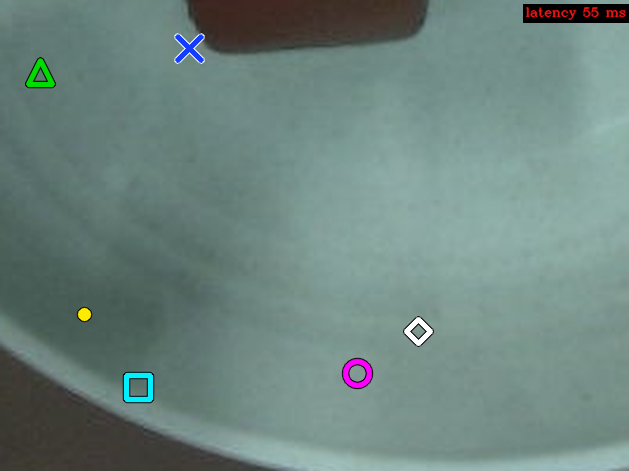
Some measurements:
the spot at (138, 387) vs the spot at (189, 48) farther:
the spot at (189, 48)
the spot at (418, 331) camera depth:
153 mm
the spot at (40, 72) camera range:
168 mm
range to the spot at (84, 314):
147 mm
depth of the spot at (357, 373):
147 mm
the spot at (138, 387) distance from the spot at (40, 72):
56 mm
